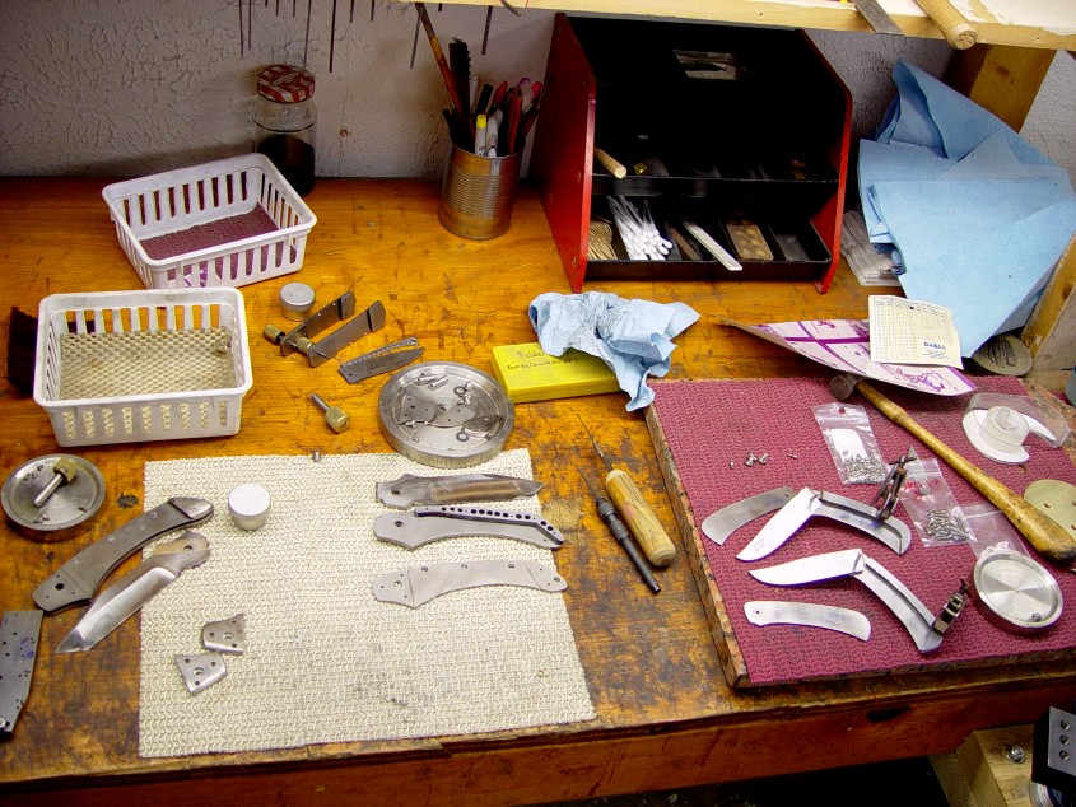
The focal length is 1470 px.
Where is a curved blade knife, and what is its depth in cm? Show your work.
Location: (869, 579)
Opposite edges: (751, 569), (934, 617)
Span in the image = sqrt((934 - 751)^2 + (617 - 569)^2) = 189 px
Actual span: about 14.2 cm
Depth = focal length * actual span / span in the image = 1470 * 14.2 / 189 = 110.4 cm
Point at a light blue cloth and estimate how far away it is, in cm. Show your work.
Location: (613, 334)
Opposite edges: (527, 311), (672, 350)
Span in the image = sqrt((672 - 527)^2 + (350 - 311)^2) = 150 px
Actual span: about 12.7 cm
Depth = focal length * actual span / span in the image = 1470 * 12.7 / 150 = 124.5 cm
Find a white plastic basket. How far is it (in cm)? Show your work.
Location: (143, 364)
Opposite edges: (36, 372), (247, 357)
Span in the image = sqrt((247 - 36)^2 + (372 - 357)^2) = 212 px
Actual span: about 16.4 cm
Depth = focal length * actual span / span in the image = 1470 * 16.4 / 212 = 113.7 cm
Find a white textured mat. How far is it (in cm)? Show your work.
Location: (341, 621)
Opposite edges: (154, 598), (574, 652)
Span in the image = sqrt((574 - 154)^2 + (652 - 598)^2) = 423 px
Actual span: about 30.1 cm
Depth = focal length * actual span / span in the image = 1470 * 30.1 / 423 = 104.6 cm
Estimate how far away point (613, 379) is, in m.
1.227
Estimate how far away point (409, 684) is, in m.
1.027
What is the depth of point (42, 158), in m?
1.307
